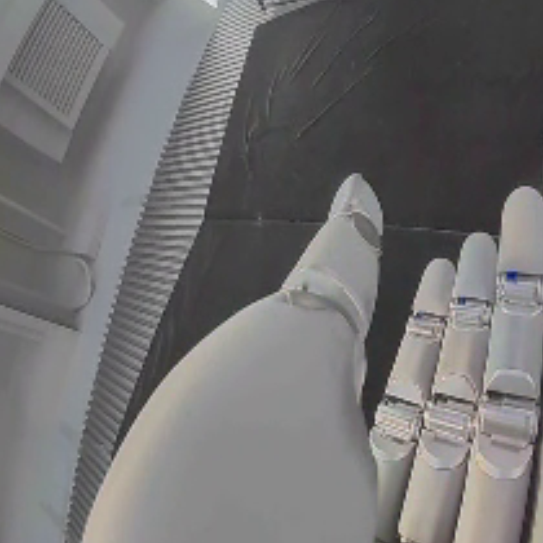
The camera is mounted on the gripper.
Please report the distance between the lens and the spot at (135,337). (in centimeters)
The spot at (135,337) sits about 131.2 centimeters away.

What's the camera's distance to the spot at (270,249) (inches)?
39.1 inches from the camera.

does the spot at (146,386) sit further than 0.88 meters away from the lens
yes

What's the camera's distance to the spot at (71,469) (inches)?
It's about 54.5 inches away.

